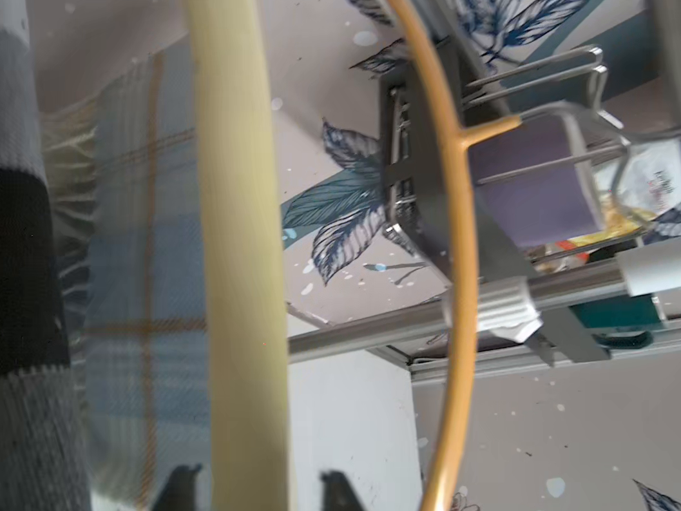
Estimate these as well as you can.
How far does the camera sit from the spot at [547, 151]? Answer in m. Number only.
0.280
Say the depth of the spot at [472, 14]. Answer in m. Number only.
0.373
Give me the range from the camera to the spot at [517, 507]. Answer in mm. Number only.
930
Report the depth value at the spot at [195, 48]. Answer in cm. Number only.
7.3
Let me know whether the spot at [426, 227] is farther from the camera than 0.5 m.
no
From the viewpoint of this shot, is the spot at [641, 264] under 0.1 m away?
no
